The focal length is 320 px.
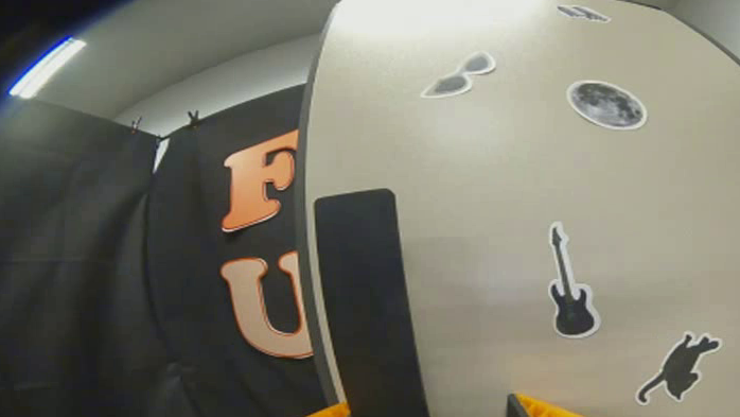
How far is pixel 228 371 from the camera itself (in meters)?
0.663

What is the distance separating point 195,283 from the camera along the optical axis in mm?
704

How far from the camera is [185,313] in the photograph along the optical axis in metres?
0.679

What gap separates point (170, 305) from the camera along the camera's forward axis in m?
0.672

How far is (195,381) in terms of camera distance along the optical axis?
0.637m

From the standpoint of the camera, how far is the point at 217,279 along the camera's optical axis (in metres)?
0.719

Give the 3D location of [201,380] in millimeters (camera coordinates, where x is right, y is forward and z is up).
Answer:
(-488, 641, -455)

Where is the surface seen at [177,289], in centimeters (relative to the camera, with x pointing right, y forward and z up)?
(-51.8, 69.1, -18.4)

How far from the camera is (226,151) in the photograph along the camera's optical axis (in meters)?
0.798

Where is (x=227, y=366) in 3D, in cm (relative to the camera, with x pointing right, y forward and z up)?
(-39.7, 66.7, -41.4)

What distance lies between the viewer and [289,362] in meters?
0.703

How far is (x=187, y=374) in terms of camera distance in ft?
2.085
